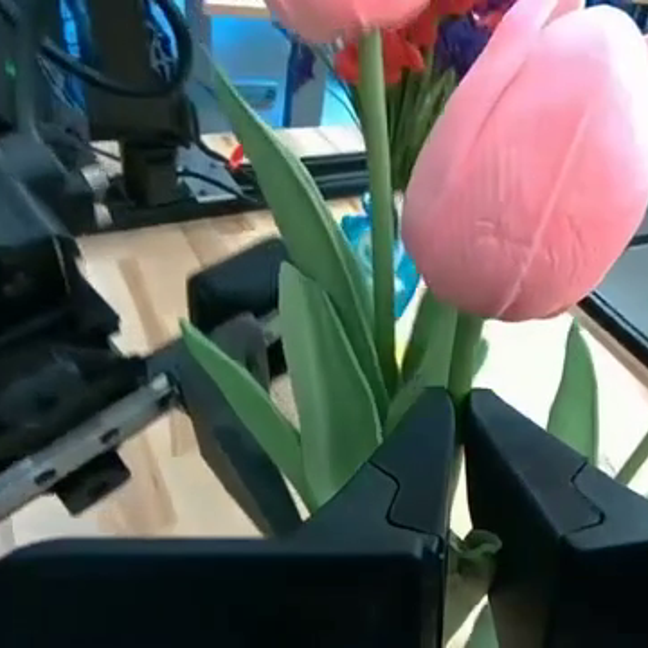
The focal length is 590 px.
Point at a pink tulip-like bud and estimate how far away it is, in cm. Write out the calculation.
Pixel: (537, 164)
Edges: (439, 117), (646, 204)
Apparent size = sqrt((646 - 439)^2 + (204 - 117)^2) = 225 px
Physical size: about 3.7 cm
Depth = focal length * physical size / apparent size = 590 * 3.7 / 225 = 9.7 cm
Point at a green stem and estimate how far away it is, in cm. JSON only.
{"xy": [386, 344], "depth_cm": 12.5}
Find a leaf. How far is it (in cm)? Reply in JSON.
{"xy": [330, 386], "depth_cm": 12.5}
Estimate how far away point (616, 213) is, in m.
0.094
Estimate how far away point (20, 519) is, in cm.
35.5
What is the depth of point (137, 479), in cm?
39.1
